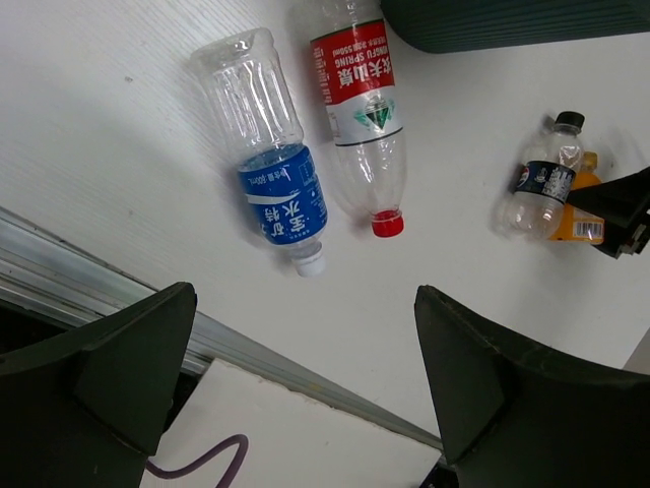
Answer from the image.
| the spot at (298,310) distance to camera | 42.8 centimeters |
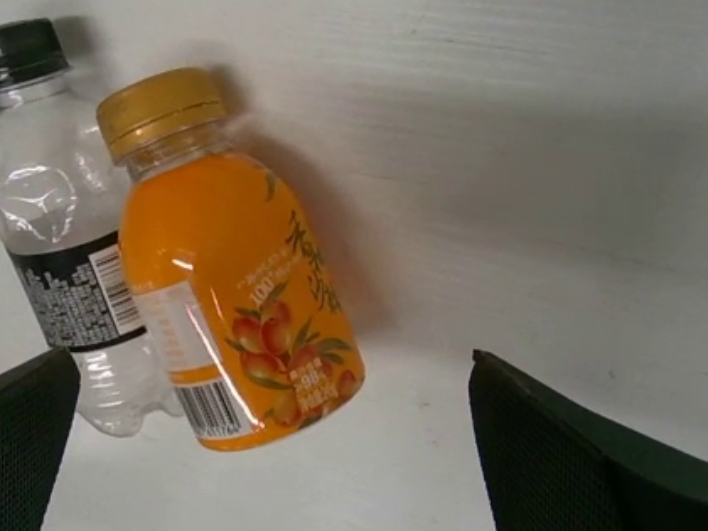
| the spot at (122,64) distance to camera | 23.3 centimeters |
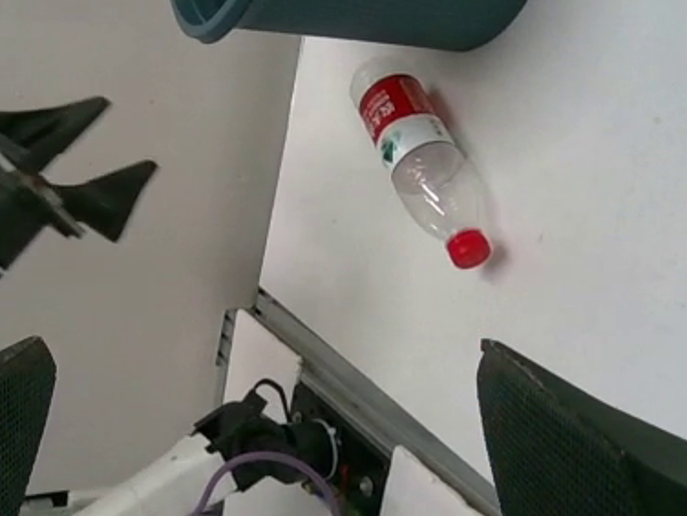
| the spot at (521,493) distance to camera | 12.2 centimeters |
